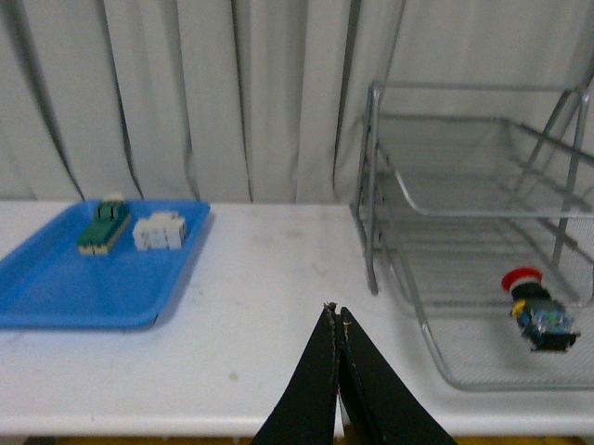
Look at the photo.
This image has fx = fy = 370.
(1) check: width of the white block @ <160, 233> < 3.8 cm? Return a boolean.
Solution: false
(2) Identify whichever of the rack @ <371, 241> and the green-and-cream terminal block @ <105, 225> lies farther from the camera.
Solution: the green-and-cream terminal block
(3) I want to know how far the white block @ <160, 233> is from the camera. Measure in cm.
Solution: 58.0 cm
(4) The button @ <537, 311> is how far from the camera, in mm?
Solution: 318 mm
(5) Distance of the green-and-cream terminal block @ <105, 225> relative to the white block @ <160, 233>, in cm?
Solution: 10.4 cm
